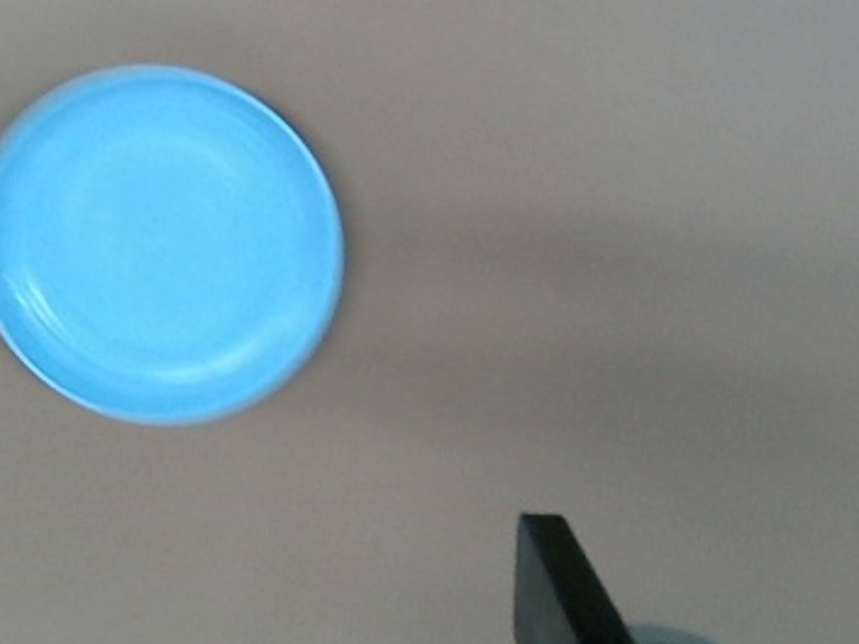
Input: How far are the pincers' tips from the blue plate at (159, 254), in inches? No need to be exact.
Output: About 15in.
